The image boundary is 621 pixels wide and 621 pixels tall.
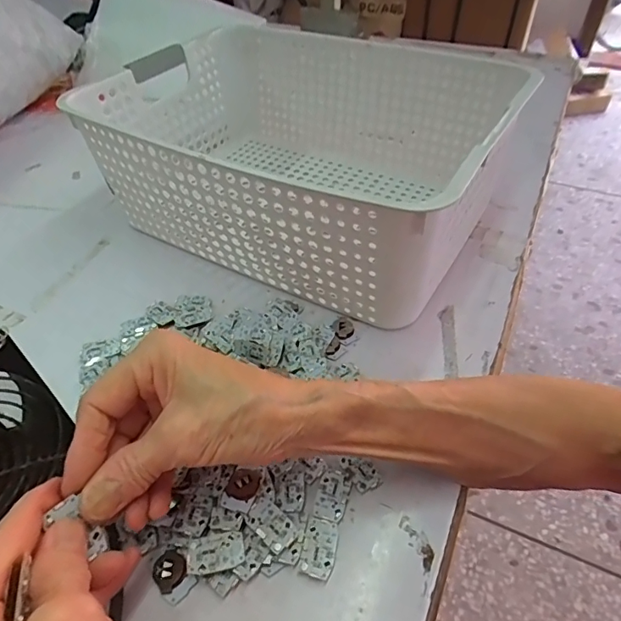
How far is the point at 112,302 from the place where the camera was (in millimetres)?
400

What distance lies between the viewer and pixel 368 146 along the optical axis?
1.782 feet

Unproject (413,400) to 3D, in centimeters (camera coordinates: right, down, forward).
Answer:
(5.5, 4.8, 25.1)

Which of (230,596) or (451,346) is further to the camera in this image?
(451,346)

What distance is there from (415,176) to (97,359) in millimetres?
369

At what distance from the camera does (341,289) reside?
0.354m

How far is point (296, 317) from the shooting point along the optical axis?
1.229 feet

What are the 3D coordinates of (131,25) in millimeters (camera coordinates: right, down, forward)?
(-320, -509, 840)

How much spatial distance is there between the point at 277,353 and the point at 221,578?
14.7cm

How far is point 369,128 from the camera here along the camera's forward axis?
0.534 meters

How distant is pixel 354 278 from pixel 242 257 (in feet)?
0.353

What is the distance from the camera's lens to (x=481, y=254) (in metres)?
0.436

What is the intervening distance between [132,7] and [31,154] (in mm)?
400

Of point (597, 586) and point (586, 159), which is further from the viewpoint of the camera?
point (586, 159)

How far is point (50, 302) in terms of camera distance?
40.6 cm

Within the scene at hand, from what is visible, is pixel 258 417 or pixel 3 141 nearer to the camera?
pixel 258 417

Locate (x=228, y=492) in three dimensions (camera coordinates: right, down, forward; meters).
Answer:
(-0.047, 0.103, 0.266)

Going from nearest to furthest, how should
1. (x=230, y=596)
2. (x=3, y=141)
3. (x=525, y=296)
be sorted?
(x=230, y=596), (x=3, y=141), (x=525, y=296)

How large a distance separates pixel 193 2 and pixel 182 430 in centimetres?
80.8

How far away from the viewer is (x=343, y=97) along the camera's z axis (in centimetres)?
53.2

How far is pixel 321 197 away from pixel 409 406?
13.6 centimetres

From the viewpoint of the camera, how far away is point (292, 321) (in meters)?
0.372

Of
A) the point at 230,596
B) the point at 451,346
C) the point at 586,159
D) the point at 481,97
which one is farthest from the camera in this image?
the point at 586,159
